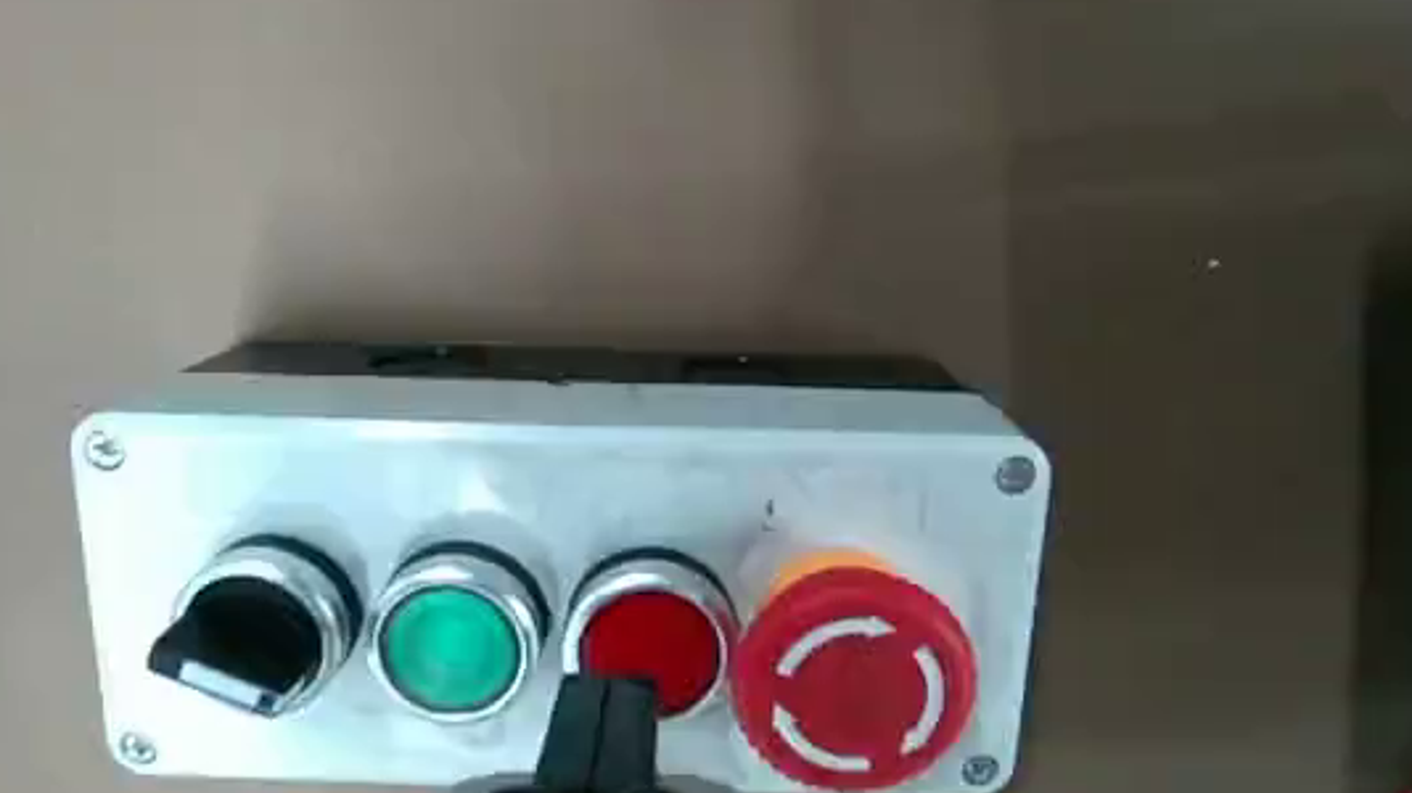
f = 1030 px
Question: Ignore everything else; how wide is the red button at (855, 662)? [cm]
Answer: roughly 3.8cm

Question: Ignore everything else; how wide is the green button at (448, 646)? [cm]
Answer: roughly 2.3cm

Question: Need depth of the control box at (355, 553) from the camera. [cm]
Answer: roughly 17.9cm

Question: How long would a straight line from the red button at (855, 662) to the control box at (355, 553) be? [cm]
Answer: roughly 8.7cm

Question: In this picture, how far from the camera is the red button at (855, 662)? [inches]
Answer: roughly 6.3in

